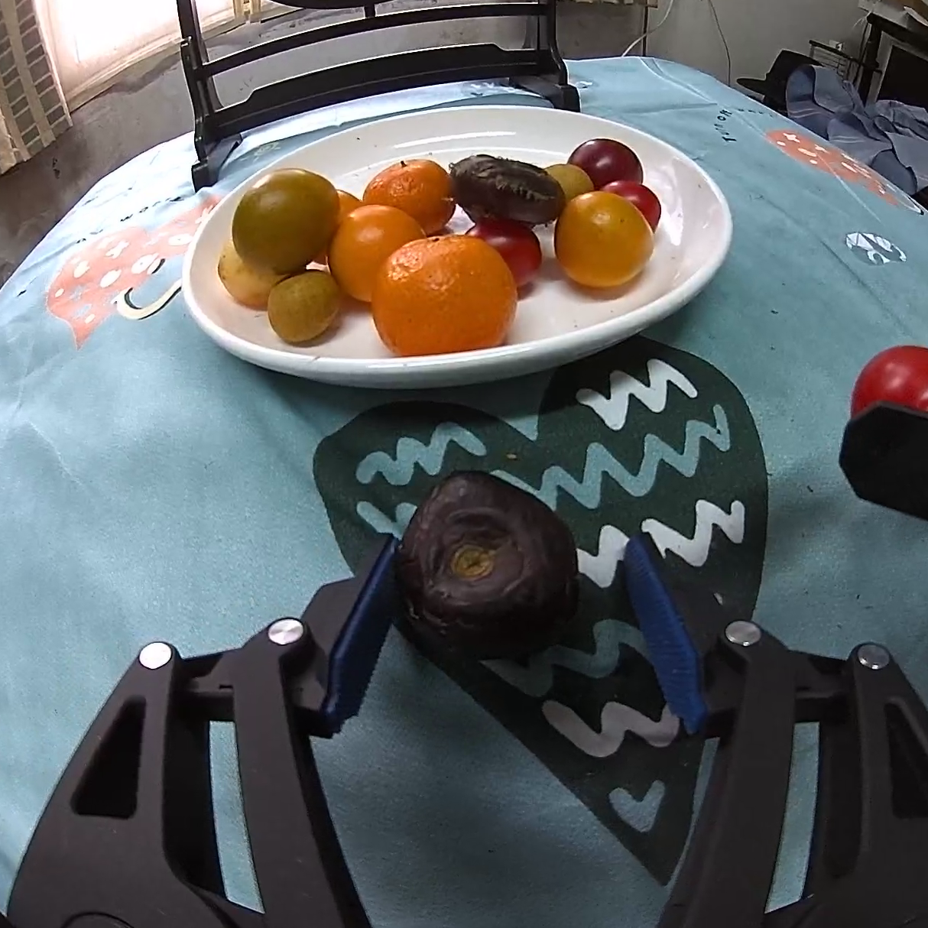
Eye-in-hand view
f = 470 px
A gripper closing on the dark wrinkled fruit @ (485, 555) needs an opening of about 0.044 m.
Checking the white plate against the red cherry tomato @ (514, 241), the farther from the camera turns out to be the white plate.
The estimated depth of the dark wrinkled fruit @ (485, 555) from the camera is 0.099 m.
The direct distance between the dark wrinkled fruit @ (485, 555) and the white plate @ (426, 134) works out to 0.288 m.
